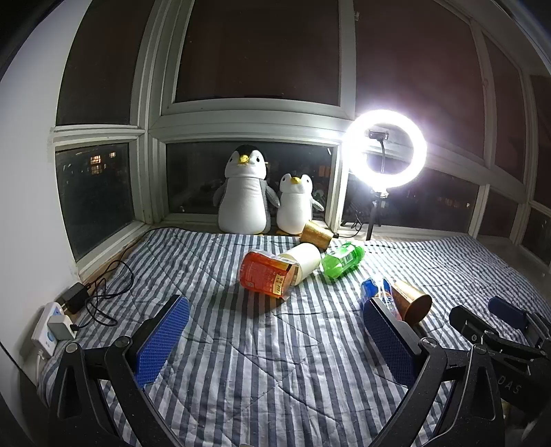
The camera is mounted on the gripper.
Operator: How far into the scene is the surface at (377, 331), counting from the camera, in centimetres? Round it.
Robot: The depth is 9cm.
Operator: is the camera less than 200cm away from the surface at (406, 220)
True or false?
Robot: True
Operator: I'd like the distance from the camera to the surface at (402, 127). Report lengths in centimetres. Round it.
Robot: Estimated at 48cm.
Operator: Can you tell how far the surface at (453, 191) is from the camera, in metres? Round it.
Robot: That's 0.76m.
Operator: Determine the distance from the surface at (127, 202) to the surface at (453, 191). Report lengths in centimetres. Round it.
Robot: ~145cm
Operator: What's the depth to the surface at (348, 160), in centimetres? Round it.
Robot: Close to 69cm.
